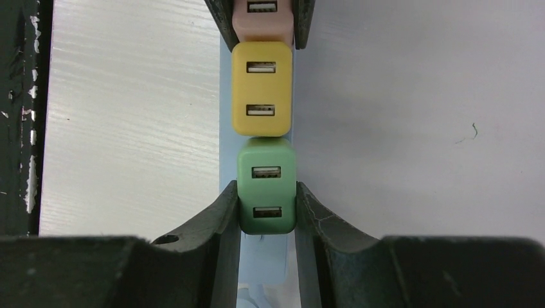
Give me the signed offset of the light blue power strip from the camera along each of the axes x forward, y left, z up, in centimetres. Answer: [16.2, 0.4, -5.5]
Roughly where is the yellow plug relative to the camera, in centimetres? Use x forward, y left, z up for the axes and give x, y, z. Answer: [11.4, 0.4, 4.0]
